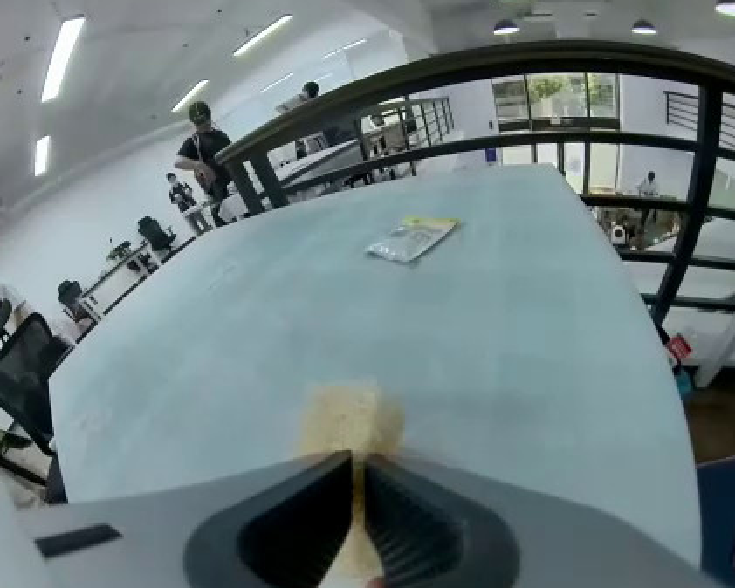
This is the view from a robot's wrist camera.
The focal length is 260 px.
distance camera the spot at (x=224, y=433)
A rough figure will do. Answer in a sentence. That's 174 millimeters.
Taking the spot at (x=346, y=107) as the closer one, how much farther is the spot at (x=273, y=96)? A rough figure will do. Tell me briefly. Close to 3972 millimeters.
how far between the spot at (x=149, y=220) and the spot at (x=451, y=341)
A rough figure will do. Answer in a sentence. It comes to 6614 millimeters.
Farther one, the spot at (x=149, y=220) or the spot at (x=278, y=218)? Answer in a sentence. The spot at (x=149, y=220) sits farther back.
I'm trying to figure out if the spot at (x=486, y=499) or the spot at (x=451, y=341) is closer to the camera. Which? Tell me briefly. The spot at (x=486, y=499), it seems.
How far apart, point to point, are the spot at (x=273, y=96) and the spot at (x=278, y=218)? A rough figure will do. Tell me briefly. Approximately 5791 millimeters.
